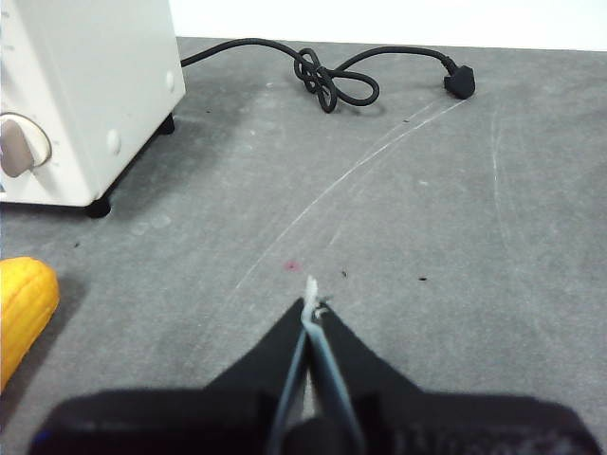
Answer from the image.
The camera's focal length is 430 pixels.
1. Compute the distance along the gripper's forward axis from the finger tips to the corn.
3.7 in
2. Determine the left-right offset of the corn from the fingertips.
Left by 6.1 in
